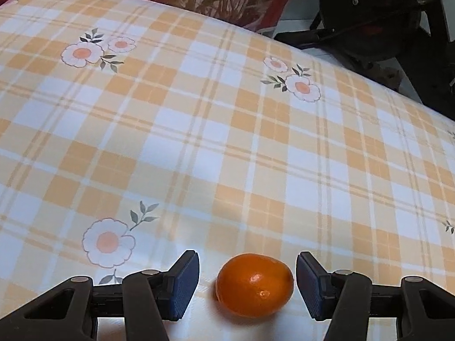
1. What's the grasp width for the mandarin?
around 1.5in
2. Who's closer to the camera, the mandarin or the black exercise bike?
the mandarin
